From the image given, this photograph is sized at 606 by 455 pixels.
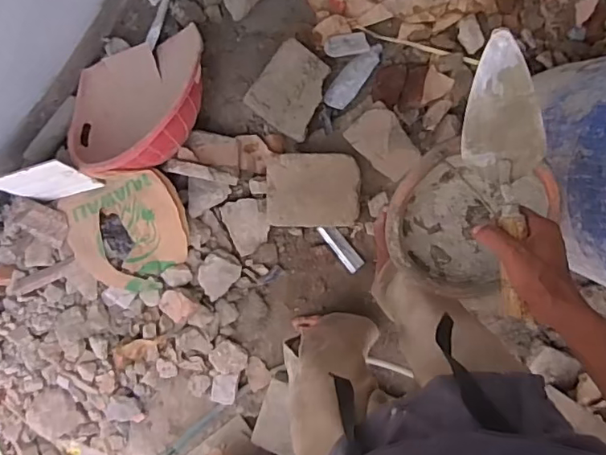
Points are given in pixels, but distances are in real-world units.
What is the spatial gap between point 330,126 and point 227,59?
0.356 metres

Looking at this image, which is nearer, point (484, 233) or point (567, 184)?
point (484, 233)

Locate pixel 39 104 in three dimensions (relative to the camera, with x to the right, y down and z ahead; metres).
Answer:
(-0.719, -0.337, 1.461)

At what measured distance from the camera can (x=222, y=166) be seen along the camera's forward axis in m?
1.492

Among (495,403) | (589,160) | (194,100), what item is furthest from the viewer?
(194,100)

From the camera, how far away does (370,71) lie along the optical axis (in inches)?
57.55

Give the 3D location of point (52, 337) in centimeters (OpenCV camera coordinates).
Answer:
(-71.7, 31.4, 153.2)

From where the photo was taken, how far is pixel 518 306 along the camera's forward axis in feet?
1.977

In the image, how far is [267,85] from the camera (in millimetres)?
1416

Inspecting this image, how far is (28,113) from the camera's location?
4.703 feet

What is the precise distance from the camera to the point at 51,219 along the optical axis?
4.867 ft

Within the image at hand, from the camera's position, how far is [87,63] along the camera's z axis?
4.968 feet

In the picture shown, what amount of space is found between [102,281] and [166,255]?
0.200 m

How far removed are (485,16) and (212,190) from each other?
34.89 inches

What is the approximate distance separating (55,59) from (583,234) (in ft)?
4.308

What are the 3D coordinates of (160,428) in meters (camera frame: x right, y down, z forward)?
(-0.417, 0.588, 1.564)

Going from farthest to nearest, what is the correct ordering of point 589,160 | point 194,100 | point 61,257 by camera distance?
point 61,257
point 194,100
point 589,160

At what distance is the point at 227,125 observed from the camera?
1.539m

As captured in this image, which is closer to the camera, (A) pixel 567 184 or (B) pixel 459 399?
(B) pixel 459 399

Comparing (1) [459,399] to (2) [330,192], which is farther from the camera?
(2) [330,192]

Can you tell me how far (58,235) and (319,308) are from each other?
0.762 metres

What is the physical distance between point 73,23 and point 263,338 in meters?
0.984

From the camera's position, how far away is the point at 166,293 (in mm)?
1486
